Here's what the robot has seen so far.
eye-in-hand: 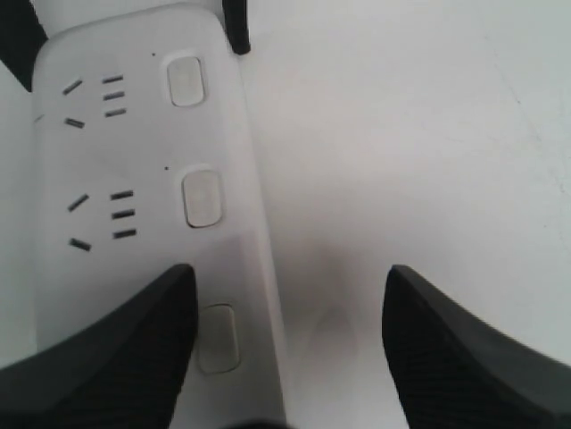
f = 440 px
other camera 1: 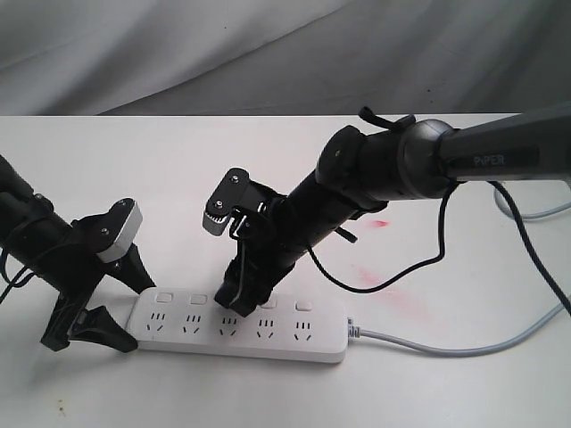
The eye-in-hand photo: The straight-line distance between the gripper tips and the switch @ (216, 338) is 0.8 inches.
